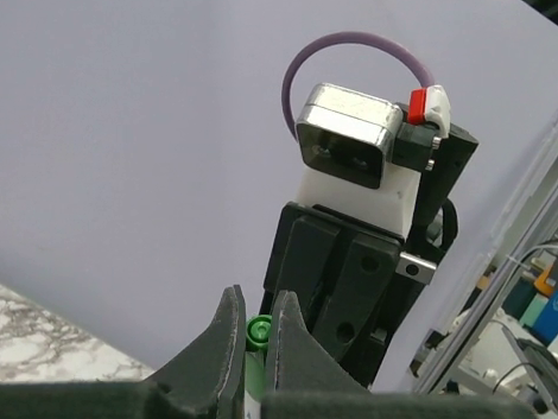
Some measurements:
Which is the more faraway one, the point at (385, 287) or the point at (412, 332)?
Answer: the point at (412, 332)
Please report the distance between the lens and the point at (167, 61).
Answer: 86.3 cm
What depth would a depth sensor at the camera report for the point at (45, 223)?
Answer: 90.5 cm
